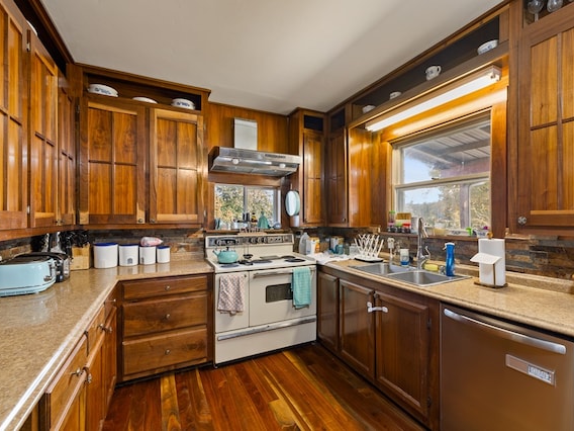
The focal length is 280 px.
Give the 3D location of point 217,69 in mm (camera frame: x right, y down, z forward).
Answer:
(-604, -1287, 2503)

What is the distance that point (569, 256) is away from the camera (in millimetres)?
1601

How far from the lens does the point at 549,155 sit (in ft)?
4.73

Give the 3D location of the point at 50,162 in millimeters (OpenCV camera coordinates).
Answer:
(-1488, -334, 1843)

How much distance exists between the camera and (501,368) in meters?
1.34

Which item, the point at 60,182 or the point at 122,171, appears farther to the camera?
the point at 122,171

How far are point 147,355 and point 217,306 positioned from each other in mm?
646

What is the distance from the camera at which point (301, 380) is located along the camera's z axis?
2334 millimetres

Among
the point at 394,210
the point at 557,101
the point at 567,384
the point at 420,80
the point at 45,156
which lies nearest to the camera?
the point at 567,384

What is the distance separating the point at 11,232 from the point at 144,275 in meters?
1.05

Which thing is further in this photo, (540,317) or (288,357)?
(288,357)

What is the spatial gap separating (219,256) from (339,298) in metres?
1.22

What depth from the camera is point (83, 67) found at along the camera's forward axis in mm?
2499

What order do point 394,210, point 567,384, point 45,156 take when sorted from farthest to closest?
point 394,210, point 45,156, point 567,384

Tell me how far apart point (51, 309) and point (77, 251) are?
114cm

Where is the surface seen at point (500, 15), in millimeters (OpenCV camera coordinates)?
(1349, -1257, 1702)

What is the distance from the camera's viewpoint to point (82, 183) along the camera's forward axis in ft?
8.06

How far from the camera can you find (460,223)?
7.71ft

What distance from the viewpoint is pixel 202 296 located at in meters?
2.53

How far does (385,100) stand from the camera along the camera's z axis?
2948 mm

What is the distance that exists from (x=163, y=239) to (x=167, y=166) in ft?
2.54

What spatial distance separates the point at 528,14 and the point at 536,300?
5.55 feet

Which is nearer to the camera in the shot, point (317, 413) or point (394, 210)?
point (317, 413)
